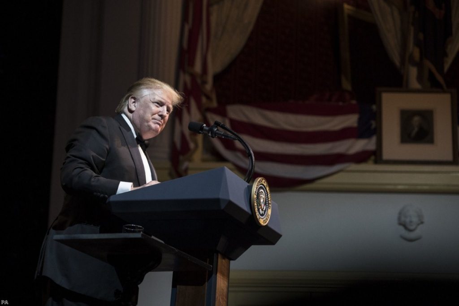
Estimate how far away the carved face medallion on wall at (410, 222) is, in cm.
978.9
